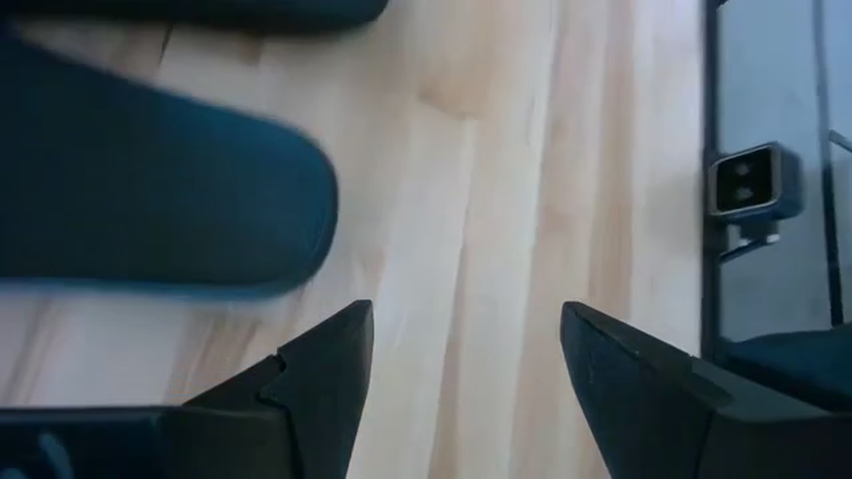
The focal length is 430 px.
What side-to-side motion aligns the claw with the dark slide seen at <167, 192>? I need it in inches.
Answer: Best guess: 5.0 in left.
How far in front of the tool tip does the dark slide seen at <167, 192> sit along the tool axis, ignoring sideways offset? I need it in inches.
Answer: Around 3.5 in forward.
